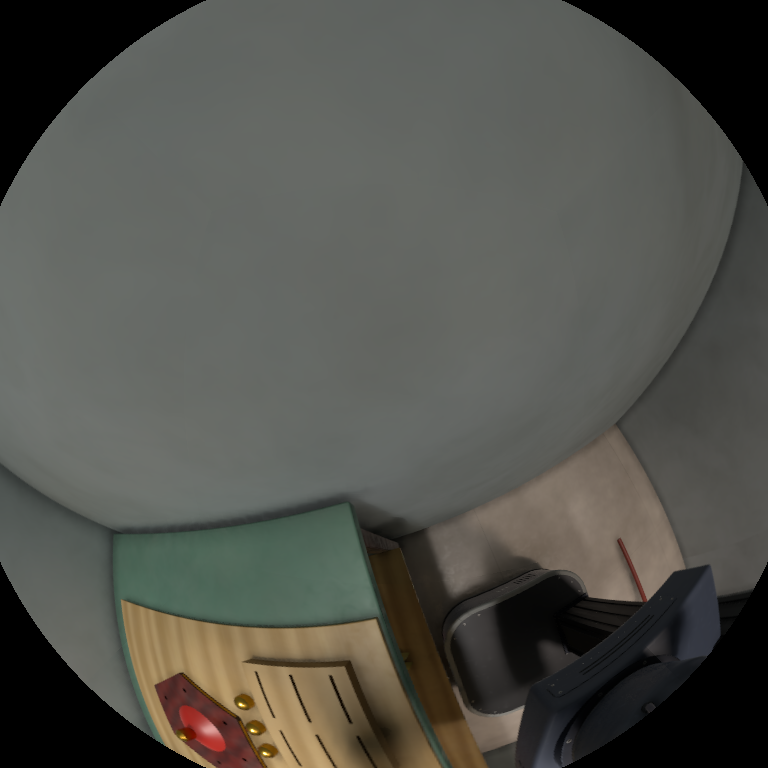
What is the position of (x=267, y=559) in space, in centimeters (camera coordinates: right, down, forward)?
(-15.5, 23.3, 25.8)

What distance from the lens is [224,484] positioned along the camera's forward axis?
0.214 m

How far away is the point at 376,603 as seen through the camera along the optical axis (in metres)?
0.215

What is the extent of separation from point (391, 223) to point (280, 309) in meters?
0.063

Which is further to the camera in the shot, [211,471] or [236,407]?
[211,471]

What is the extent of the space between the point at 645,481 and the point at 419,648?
1.275 metres

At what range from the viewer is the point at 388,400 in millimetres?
183

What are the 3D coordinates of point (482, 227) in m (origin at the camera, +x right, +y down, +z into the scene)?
(0.048, -0.077, 0.102)

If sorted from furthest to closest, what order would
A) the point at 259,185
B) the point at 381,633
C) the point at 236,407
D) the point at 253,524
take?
the point at 253,524 → the point at 381,633 → the point at 236,407 → the point at 259,185

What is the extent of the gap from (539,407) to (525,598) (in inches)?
26.02

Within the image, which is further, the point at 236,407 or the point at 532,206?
the point at 236,407

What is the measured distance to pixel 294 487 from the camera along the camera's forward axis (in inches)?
10.06

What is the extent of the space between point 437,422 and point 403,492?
201 mm

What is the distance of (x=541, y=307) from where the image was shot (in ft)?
0.510

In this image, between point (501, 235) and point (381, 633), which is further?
point (381, 633)

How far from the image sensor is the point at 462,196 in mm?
88

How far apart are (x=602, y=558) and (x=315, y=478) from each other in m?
1.238

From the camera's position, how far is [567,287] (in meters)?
0.147

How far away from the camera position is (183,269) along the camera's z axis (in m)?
0.076

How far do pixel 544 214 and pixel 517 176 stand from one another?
3.1 cm

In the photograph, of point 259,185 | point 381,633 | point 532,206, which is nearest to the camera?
point 259,185

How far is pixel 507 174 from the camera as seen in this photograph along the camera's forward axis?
8.1 cm

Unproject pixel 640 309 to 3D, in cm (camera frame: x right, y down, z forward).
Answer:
(34.3, -10.0, 20.7)
